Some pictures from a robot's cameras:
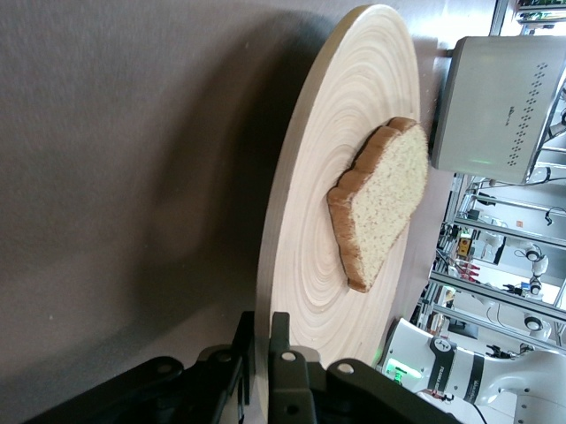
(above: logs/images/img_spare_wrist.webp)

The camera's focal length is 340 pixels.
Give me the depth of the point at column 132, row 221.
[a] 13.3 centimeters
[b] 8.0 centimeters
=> a
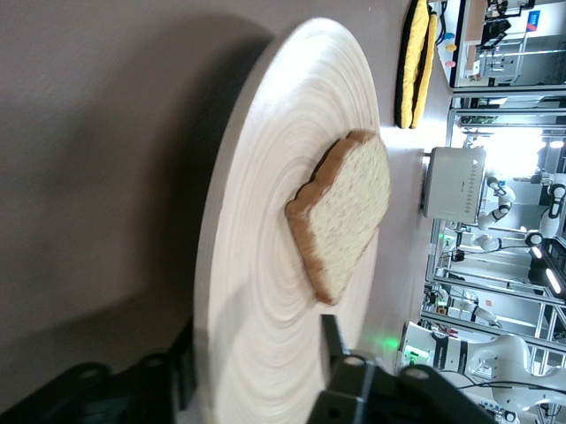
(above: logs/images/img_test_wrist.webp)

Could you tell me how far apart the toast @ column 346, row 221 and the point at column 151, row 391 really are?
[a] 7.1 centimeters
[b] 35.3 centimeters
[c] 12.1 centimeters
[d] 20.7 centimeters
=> d
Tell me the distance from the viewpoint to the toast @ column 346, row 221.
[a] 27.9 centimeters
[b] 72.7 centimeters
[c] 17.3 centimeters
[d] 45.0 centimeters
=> a
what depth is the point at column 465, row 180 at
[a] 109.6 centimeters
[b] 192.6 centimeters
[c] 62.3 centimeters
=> a
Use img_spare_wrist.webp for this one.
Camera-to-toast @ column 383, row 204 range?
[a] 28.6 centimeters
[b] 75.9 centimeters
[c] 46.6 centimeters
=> a
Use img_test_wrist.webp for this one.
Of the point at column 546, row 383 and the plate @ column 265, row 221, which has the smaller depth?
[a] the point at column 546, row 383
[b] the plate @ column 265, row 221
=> b
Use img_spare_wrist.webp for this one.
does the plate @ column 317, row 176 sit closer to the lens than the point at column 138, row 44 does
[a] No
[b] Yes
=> a
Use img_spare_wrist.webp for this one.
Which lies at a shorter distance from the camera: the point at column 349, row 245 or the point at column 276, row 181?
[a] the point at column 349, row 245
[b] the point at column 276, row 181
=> b
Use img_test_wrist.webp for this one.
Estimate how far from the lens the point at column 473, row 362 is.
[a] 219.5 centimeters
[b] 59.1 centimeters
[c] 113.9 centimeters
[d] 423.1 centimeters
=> c
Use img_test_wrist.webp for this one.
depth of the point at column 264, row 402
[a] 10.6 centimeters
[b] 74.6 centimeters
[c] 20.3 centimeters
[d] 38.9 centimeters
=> c
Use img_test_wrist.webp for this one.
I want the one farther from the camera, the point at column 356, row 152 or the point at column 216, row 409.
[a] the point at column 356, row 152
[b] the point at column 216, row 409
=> a
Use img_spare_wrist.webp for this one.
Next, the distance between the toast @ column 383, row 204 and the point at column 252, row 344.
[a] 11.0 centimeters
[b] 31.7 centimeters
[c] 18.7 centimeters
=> c
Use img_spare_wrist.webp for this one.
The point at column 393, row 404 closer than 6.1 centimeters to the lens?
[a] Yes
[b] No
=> b
